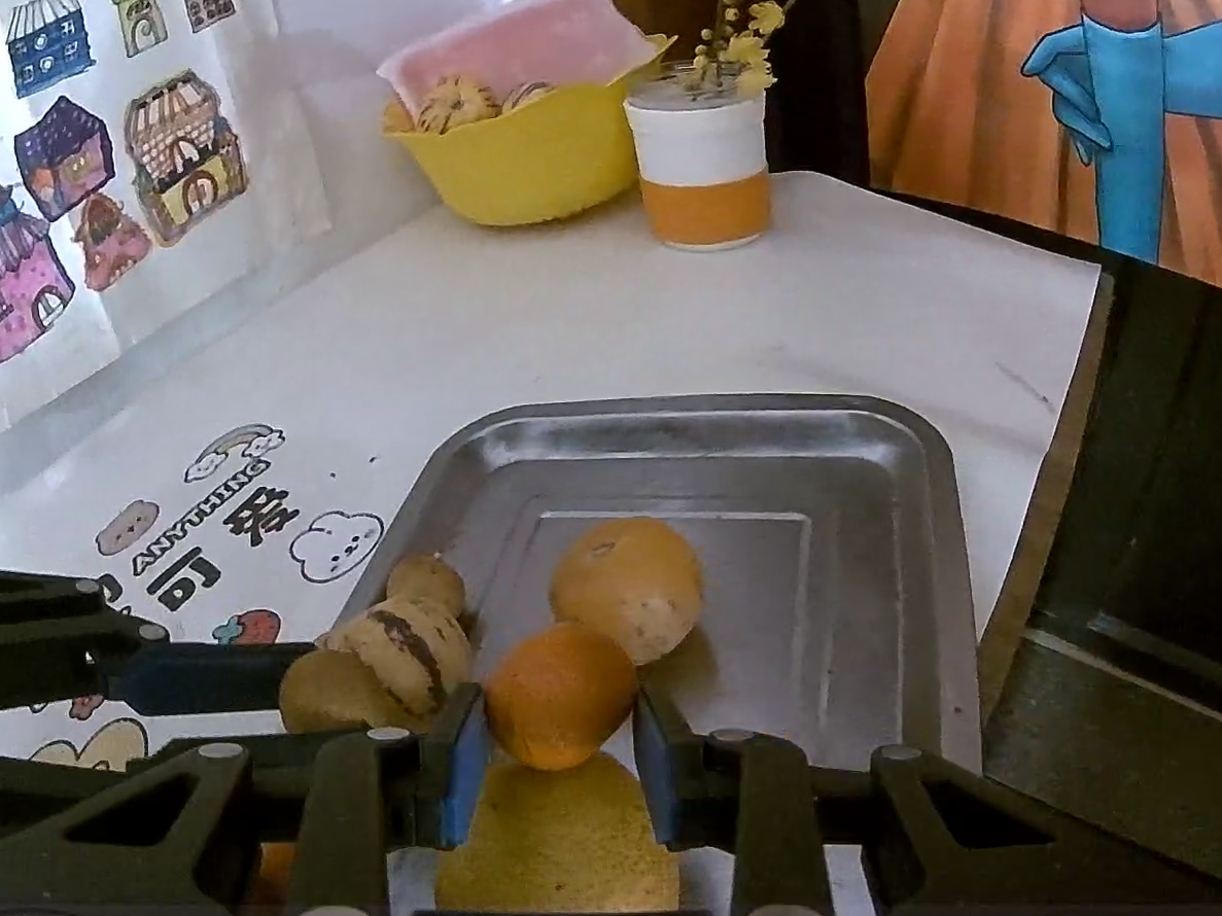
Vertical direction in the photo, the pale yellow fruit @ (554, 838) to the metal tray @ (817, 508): up.
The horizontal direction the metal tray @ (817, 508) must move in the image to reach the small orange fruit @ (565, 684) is left.
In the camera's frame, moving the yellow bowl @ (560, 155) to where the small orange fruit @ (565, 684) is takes 0 cm right, 26 cm down and 31 cm back.
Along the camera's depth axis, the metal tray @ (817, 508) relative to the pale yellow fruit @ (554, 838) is farther.
